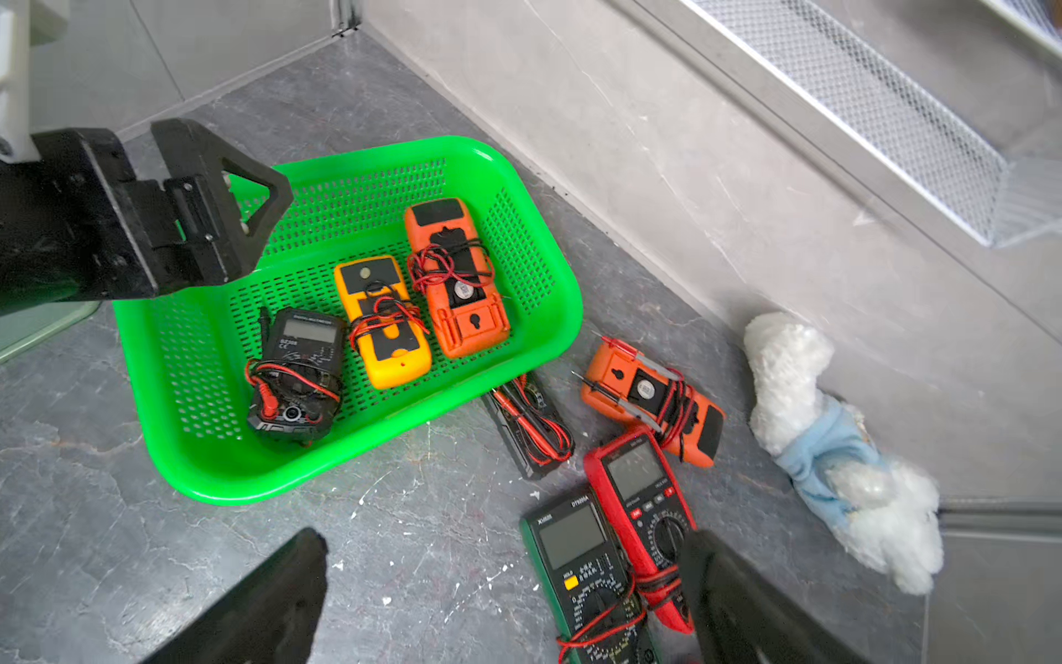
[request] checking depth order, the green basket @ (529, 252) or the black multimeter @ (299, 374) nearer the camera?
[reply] The black multimeter, by the look of it.
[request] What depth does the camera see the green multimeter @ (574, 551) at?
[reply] Roughly 36.7 cm.
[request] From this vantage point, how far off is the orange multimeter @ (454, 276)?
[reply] About 40.2 cm.
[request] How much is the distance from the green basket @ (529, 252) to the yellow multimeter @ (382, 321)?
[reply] That's roughly 17.6 cm.
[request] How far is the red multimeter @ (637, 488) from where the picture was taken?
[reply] I'd estimate 38.7 cm.
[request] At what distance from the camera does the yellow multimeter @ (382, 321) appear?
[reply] Its depth is about 37.9 cm.
